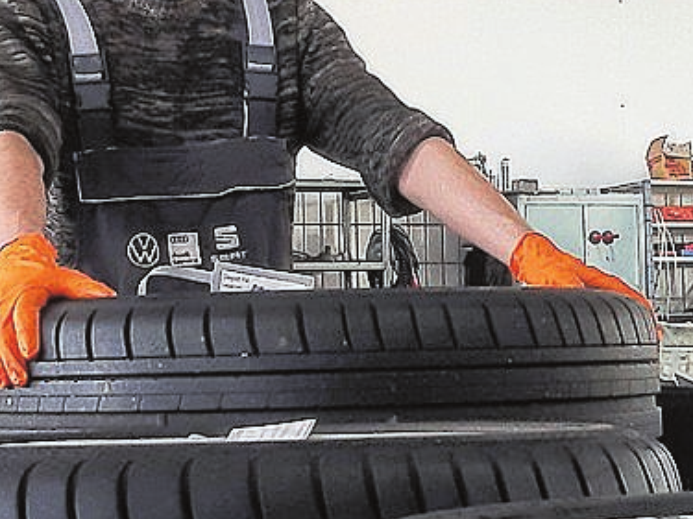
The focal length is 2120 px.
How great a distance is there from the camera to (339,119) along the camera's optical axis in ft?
7.98

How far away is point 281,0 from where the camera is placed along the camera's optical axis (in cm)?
242

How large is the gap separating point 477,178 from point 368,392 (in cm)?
99

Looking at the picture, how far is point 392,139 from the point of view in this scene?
2.42 metres

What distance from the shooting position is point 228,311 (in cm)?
149

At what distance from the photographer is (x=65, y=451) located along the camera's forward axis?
1186 mm

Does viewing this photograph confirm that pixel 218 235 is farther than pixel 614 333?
Yes

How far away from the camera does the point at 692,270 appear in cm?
1034

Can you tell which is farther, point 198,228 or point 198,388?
point 198,228

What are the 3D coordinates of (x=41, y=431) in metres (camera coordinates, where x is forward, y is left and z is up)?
(1.62, 0.23, -0.13)

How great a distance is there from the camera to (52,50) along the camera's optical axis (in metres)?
2.26

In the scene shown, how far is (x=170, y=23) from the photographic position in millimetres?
2315

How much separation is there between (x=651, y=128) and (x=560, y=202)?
980 millimetres

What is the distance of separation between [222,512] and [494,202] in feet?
4.40

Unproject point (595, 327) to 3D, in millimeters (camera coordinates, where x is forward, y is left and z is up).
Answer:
(1605, -189, -52)

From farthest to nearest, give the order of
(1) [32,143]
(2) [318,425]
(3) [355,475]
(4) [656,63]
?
(4) [656,63]
(1) [32,143]
(2) [318,425]
(3) [355,475]

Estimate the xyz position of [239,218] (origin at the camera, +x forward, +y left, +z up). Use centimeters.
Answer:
(228, 12, 4)

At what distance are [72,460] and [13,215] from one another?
3.10ft

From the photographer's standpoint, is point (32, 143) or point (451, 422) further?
point (32, 143)

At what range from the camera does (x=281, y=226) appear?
2.35 metres

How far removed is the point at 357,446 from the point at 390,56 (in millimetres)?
8696

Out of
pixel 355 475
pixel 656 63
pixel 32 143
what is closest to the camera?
pixel 355 475

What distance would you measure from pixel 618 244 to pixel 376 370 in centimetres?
832
